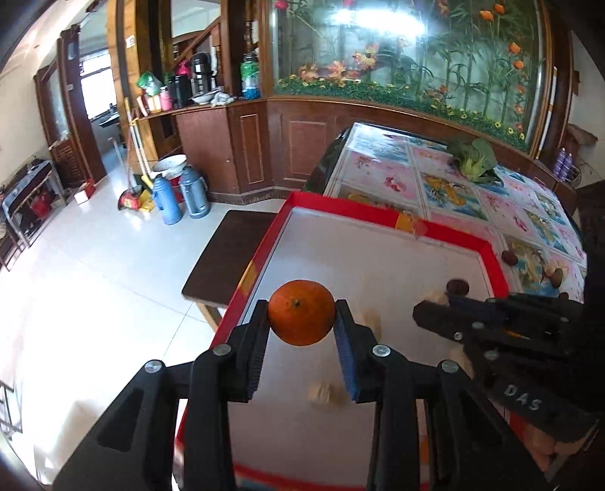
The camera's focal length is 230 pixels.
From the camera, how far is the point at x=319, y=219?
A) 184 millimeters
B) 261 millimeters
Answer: B) 261 millimeters
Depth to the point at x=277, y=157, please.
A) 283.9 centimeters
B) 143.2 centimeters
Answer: B) 143.2 centimeters
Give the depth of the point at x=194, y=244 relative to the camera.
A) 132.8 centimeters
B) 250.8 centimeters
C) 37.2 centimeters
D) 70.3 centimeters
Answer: A) 132.8 centimeters
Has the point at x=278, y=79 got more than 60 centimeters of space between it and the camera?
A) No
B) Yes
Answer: B) Yes
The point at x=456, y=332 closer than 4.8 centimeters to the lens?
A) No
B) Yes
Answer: A) No
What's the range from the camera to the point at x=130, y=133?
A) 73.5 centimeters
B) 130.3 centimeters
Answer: B) 130.3 centimeters
